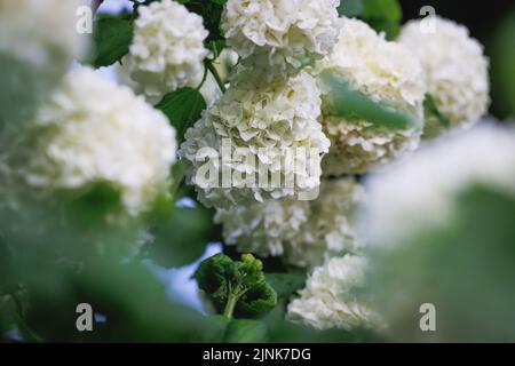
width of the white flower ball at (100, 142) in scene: 2.6 in
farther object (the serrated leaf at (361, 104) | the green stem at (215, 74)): The green stem
